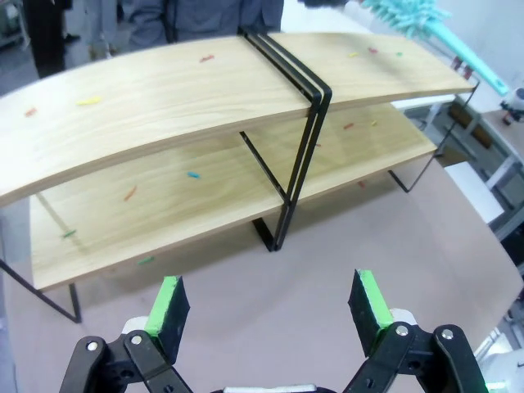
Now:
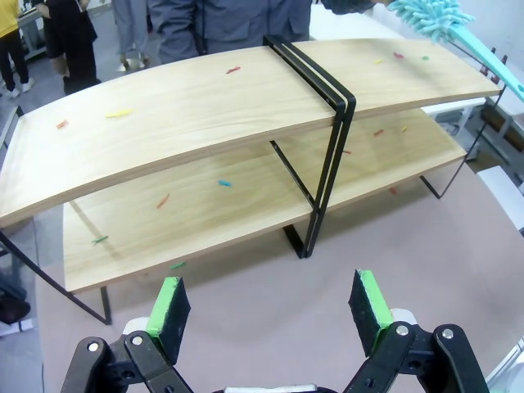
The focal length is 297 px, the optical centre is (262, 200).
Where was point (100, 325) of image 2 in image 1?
[69, 323]
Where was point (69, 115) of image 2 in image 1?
[37, 103]
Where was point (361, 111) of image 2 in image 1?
[336, 103]
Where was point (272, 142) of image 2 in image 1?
[241, 133]
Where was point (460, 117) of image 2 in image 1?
[428, 113]
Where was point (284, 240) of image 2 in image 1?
[253, 233]
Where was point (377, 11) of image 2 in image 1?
[349, 8]
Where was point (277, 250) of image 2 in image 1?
[246, 244]
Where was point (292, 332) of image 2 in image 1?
[264, 326]
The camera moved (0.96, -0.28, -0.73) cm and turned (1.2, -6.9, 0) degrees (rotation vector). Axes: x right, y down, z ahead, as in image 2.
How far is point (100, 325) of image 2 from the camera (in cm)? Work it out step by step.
Match in image 1: (69, 323)
Lens distortion: too large to triangulate
Depth by eye ~ 47.7 cm
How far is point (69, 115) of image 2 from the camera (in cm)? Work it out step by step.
Match in image 1: (37, 103)
Lens distortion: too large to triangulate
Depth by eye ~ 31.3 cm
